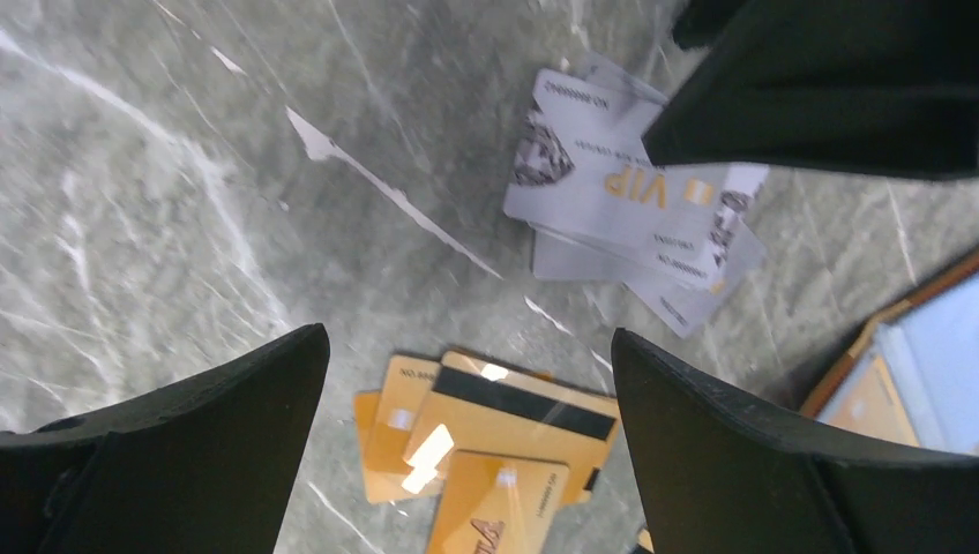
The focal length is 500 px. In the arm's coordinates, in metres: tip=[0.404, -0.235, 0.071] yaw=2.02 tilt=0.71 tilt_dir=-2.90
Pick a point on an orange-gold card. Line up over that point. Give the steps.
Orange-gold card: at (498, 507)
Where the gripper would land: (450, 296)
Gap right in the picture ≈ 0.021 m
Gap up in the picture ≈ -0.099 m
Picture right, in the arm's axes = (cos(yaw), sin(yaw)) = (cos(2.02), sin(2.02)) = (-0.434, 0.901)
Picture up, in the arm's axes = (-sin(yaw), cos(yaw)) = (-0.901, -0.434)
Move = gap right × picture right + gap up × picture up = 0.021 × (-0.434, 0.901) + (-0.099) × (-0.901, -0.434) = (0.080, 0.062) m
Target = tip + move = (0.404, -0.235) + (0.080, 0.062) = (0.484, -0.173) m
Length of the move = √(0.080² + 0.062²) = 0.101 m
Lined up to begin with (within 0.02 m)? 0.101 ≥ 0.02, so no
